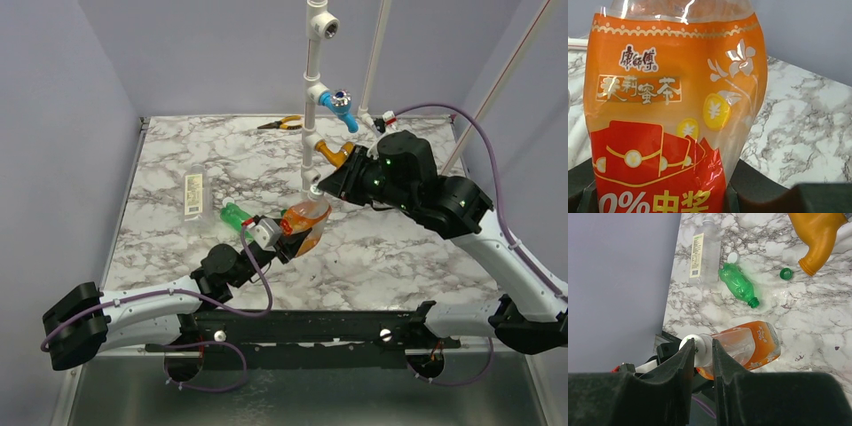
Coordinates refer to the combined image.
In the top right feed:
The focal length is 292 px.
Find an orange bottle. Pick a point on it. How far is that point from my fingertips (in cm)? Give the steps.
Where the fingertips would meet: pixel (669, 136), depth ≈ 14.9 cm
Orange bottle: pixel (672, 104), depth ≈ 7.4 cm
Forward = object depth - fingertip depth = 7.4 - 14.9 = -7.5 cm
Right of the fingertips ≈ 0.4 cm
Down from the fingertips ≈ -1.8 cm
Total distance = sqrt(forward^2 + right^2 + down^2) = sqrt((-7.5)^2 + 0.4^2 + (-1.8)^2) = 7.7 cm
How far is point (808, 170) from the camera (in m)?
0.444
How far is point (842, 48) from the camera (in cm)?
64.8
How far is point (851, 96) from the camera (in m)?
0.599
